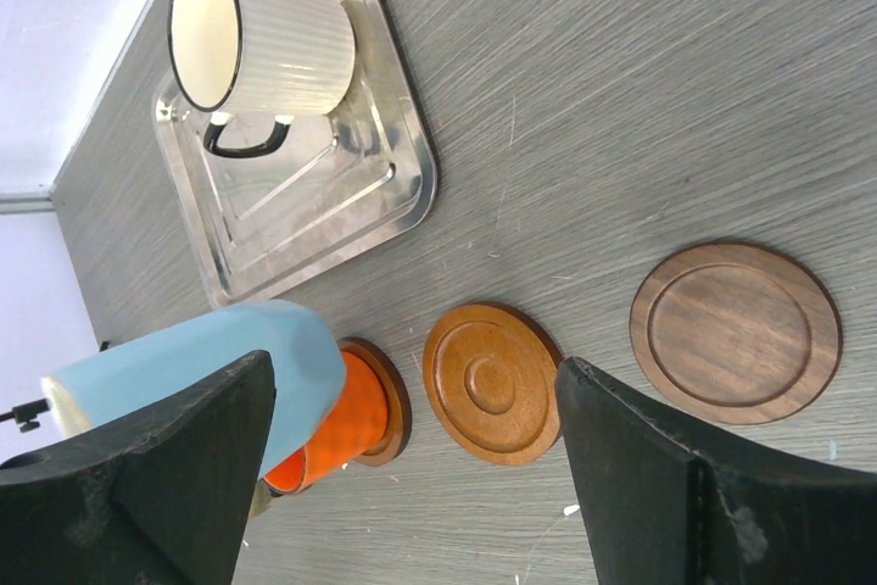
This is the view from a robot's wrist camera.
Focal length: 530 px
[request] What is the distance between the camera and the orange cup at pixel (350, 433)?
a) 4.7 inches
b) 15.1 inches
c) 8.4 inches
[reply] b) 15.1 inches
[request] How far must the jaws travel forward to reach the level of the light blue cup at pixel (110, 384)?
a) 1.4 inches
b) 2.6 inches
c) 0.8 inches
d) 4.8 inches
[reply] c) 0.8 inches
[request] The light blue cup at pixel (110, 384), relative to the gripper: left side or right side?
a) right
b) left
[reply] b) left
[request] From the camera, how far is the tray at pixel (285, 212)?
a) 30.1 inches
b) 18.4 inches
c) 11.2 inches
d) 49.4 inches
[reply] b) 18.4 inches
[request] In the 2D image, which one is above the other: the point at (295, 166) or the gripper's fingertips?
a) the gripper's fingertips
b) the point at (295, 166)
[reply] b) the point at (295, 166)
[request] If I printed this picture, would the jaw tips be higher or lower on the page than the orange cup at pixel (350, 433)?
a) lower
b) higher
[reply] b) higher
